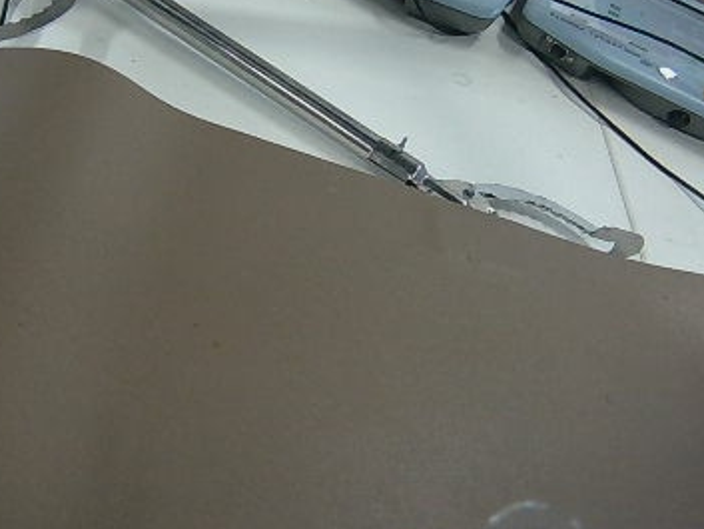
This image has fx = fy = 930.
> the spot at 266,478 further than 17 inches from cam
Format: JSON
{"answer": false}
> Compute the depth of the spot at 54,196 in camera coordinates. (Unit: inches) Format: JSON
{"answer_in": 12.6}
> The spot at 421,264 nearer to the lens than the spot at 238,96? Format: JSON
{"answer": true}
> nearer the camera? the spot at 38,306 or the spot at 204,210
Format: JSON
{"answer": "spot at 38,306"}
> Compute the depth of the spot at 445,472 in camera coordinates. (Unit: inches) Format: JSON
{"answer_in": 12.0}
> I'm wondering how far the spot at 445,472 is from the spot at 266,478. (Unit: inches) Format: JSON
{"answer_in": 2.4}
